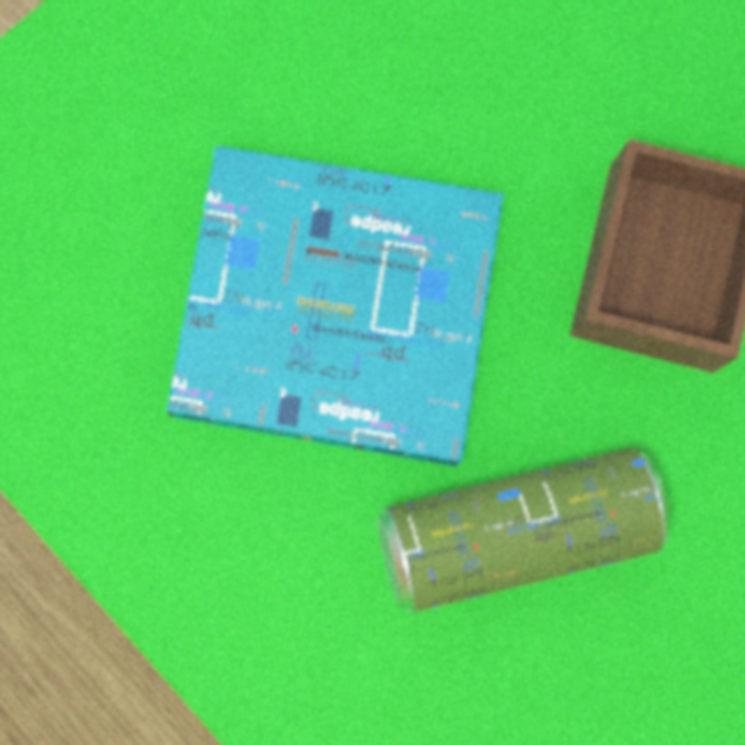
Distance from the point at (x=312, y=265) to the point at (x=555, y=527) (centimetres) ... 18 centimetres
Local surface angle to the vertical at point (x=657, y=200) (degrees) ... 90 deg
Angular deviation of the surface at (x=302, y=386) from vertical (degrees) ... 90 deg
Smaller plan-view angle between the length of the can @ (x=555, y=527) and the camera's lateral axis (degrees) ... 14 deg
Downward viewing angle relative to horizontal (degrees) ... 79 deg
